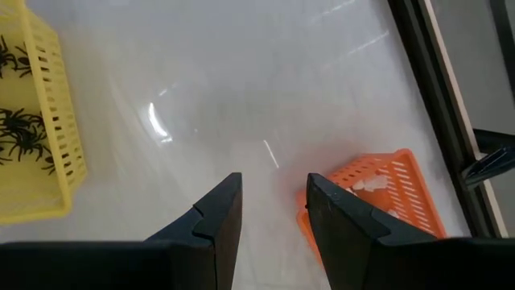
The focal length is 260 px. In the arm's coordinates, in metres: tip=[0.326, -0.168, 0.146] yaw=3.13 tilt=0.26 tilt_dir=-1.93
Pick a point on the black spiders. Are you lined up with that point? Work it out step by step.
Black spiders: pixel (23, 141)
Spot straight below the gripper: (253, 145)
Offset right in the image ≈ -0.198 m
Offset up in the image ≈ 0.007 m
Image right, in the arm's axes = (cos(yaw), sin(yaw)) = (cos(3.13), sin(3.13)) = (-1.000, 0.012)
Image up, in the arm's axes = (-sin(yaw), cos(yaw)) = (-0.012, -1.000)
Move = offset right * image right + offset up * image up = -0.198 * (-1.000, 0.012) + 0.007 * (-0.012, -1.000) = (0.198, -0.009) m
Goal = tip + move = (0.326, -0.168) + (0.198, -0.009) = (0.524, -0.177) m
Distance to move = sqrt(0.198^2 + (-0.009)^2) = 0.198 m
Lined up (within 0.02 m)? 0.198 >= 0.02, so no
